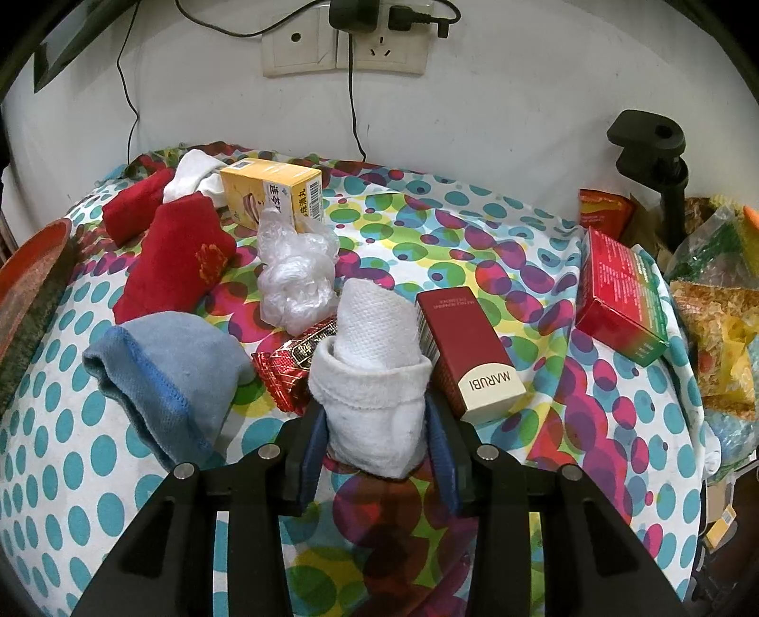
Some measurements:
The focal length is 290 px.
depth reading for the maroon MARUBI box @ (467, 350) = 11 cm
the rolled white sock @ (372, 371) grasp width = 4 cm
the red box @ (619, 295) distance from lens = 15 cm
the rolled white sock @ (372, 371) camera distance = 9 cm
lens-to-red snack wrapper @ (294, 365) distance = 12 cm
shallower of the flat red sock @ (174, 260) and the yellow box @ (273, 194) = the flat red sock
